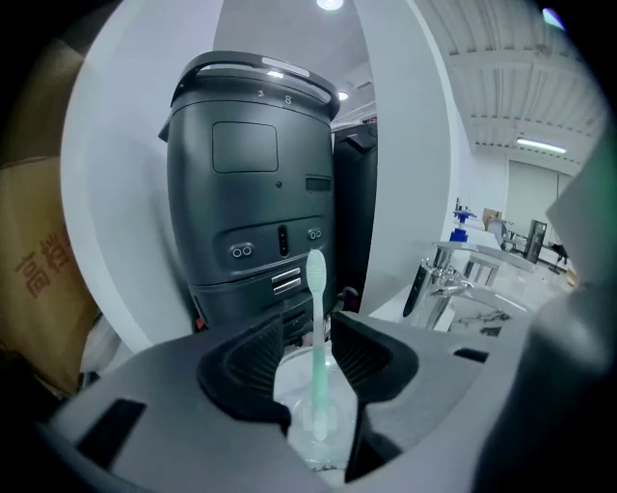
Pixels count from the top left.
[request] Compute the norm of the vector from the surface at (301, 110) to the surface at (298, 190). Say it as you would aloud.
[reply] twenty-four centimetres
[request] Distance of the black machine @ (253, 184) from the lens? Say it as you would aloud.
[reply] thirty-two centimetres
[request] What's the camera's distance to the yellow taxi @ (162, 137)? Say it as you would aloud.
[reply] no yellow taxi in this image
